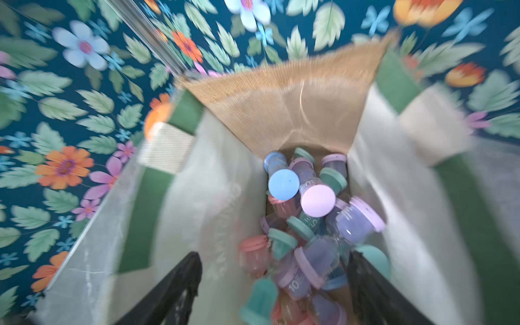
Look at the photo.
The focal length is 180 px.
The left/right displacement of the canvas bag at <306, 103> relative to the tool tip is 4.0 cm right.
The axial distance from the jaws to the canvas bag at <306, 103> is 13.6 cm.
